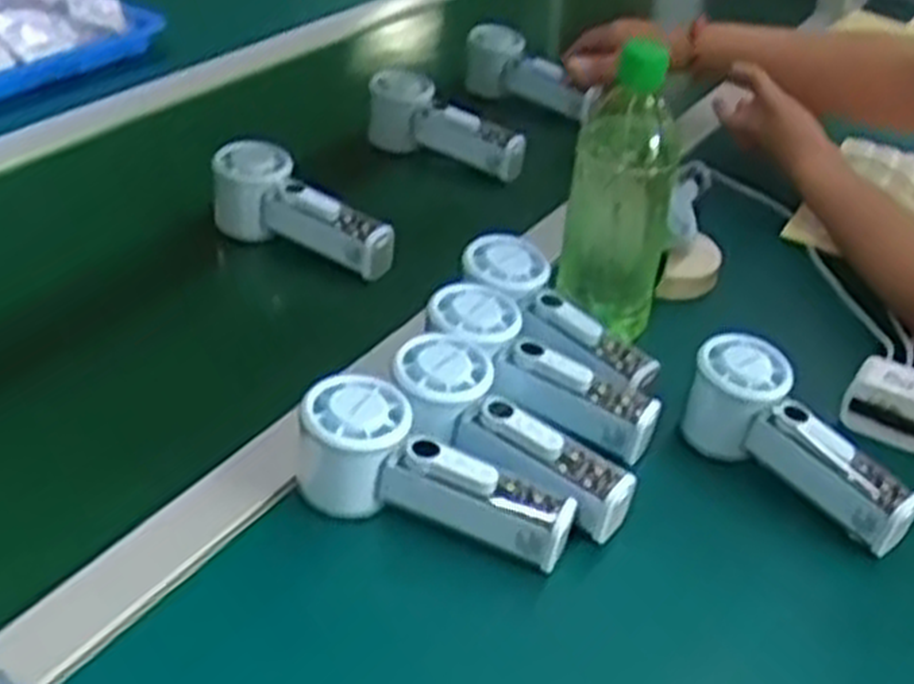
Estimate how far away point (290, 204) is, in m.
0.797
